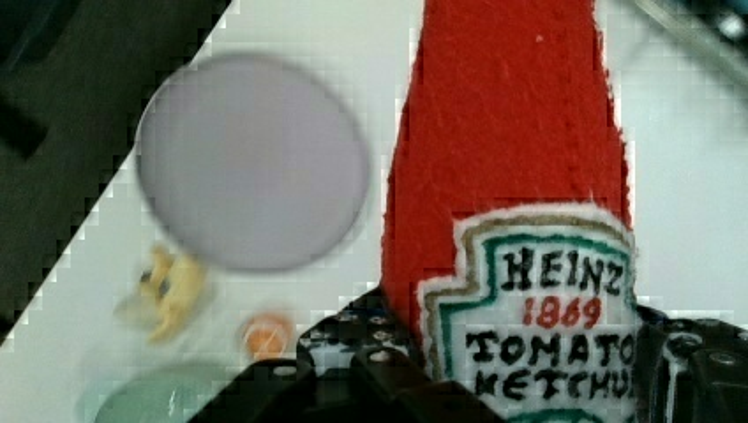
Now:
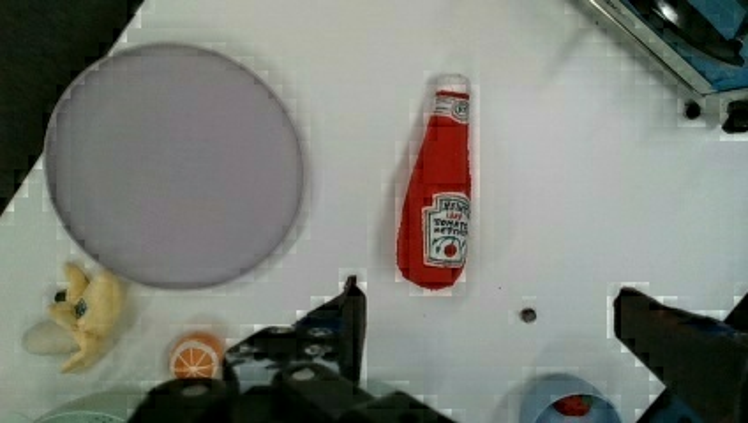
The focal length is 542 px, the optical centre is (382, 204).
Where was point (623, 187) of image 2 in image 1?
hidden
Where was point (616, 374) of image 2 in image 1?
hidden
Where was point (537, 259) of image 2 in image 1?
hidden
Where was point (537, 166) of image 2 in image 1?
hidden
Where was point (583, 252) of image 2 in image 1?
hidden
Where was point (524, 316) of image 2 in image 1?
hidden
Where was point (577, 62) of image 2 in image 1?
hidden
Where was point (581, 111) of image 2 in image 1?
hidden
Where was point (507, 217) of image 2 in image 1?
hidden
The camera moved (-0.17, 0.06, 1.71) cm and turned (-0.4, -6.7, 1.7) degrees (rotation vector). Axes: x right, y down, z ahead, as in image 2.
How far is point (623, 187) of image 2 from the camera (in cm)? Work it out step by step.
Match in image 1: hidden, so can't triangulate
Depth ≈ 51.2 cm
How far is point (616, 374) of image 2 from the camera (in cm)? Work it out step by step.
Match in image 1: hidden, so can't triangulate
Depth ≈ 49.7 cm
